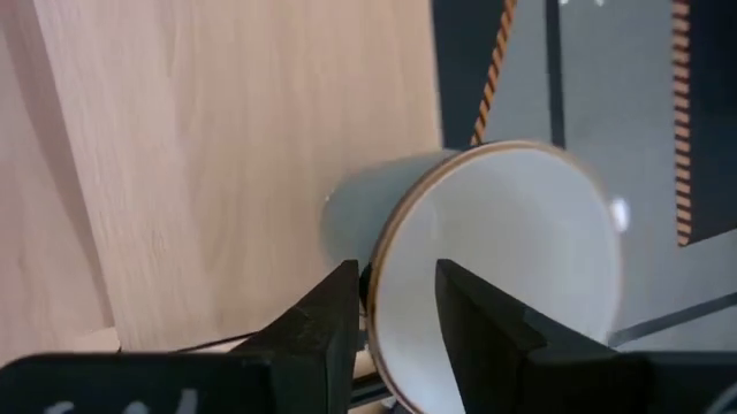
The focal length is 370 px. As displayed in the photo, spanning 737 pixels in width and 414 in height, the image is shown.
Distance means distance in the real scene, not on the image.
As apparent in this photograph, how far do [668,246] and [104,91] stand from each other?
2299 millimetres

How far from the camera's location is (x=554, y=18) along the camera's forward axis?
4.578 feet

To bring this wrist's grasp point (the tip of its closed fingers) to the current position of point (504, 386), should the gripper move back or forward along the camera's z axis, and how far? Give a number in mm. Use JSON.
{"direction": "back", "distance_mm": 44}

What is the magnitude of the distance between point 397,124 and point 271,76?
7.7cm

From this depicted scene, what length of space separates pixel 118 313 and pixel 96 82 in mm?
114

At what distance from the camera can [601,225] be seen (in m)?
0.128

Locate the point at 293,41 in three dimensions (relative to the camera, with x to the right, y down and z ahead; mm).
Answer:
(-38, -89, 198)

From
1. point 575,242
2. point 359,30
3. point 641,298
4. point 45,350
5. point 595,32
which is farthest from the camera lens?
point 641,298

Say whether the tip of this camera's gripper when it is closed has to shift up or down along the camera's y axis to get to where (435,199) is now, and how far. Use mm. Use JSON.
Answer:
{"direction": "up", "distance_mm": 21}

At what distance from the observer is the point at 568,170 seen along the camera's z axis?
0.121 m

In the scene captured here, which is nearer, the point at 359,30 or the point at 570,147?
the point at 359,30

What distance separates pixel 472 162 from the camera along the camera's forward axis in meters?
0.114

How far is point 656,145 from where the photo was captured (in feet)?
5.454

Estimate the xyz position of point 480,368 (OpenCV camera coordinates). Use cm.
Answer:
(2.3, 3.2, 7.5)

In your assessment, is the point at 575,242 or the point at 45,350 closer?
the point at 575,242

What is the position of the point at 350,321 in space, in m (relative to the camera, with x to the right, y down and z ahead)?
(-0.003, 0.025, 0.084)

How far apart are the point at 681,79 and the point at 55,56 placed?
7.237ft

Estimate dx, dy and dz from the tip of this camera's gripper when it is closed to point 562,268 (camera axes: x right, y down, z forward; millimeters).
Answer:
(61, 3, 25)

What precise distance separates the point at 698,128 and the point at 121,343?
2.329 m

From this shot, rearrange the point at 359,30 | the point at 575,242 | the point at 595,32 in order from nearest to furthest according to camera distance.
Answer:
the point at 575,242 < the point at 359,30 < the point at 595,32

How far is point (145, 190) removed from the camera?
0.185 metres

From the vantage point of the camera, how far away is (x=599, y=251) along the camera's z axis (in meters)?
0.130

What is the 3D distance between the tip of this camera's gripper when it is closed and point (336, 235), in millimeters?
111

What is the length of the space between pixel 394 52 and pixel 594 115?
1.631 metres

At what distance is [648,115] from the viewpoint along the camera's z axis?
162.4 centimetres

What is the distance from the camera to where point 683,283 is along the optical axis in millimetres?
1876
